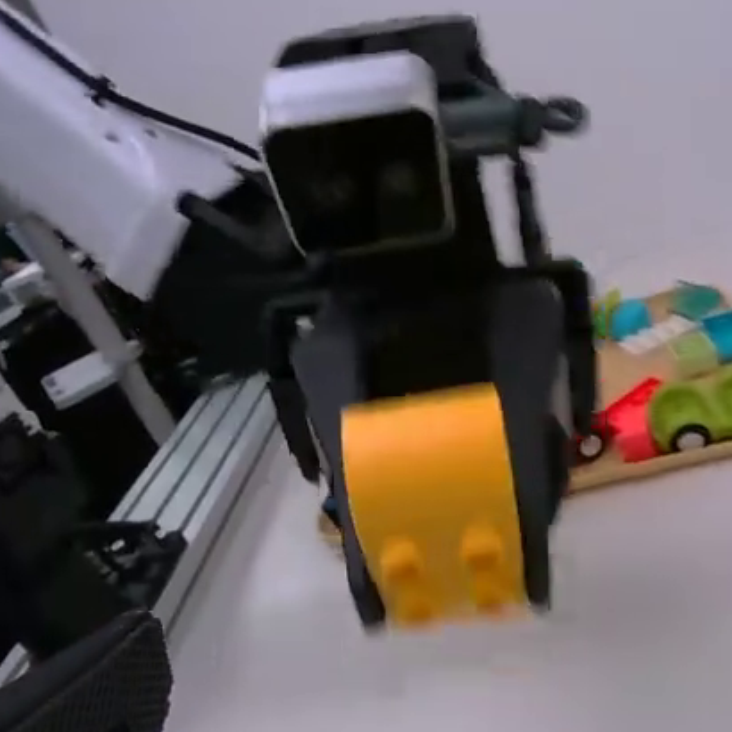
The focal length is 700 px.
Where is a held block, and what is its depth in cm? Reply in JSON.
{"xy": [431, 506], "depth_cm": 13.7}
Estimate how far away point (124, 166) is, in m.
0.269
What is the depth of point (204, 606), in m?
0.547
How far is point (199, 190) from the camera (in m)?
0.282
